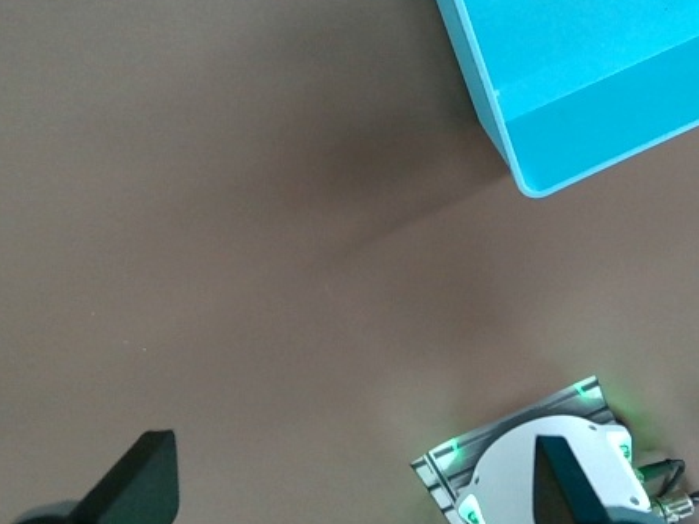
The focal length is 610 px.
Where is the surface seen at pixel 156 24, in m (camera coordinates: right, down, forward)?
(-0.119, -0.147, 0.377)

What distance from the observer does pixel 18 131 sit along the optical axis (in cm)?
40.2

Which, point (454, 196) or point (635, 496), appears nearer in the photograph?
point (454, 196)

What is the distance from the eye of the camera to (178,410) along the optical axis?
53.0 cm

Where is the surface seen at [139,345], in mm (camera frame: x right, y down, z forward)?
(-163, 65, 493)

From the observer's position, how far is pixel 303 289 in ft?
1.583

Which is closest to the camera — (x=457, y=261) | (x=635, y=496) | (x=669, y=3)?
(x=669, y=3)

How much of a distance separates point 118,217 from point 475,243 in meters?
0.264

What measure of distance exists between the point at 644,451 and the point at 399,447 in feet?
0.884

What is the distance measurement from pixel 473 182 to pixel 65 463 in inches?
16.42

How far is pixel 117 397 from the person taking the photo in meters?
0.516

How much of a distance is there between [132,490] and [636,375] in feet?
1.801

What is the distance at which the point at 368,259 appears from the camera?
476mm

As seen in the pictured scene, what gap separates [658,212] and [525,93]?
0.165m

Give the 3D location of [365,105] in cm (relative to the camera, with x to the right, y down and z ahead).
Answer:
(1.1, -10.8, 41.4)

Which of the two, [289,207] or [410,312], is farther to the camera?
[410,312]

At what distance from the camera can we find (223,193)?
43.7 centimetres

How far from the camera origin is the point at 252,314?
48.9 cm

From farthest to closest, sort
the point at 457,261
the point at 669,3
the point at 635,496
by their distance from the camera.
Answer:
the point at 635,496 > the point at 457,261 > the point at 669,3

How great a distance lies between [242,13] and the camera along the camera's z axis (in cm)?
37.7

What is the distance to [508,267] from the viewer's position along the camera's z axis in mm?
493

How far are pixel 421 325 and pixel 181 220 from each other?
0.691 feet

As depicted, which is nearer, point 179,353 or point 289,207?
point 289,207
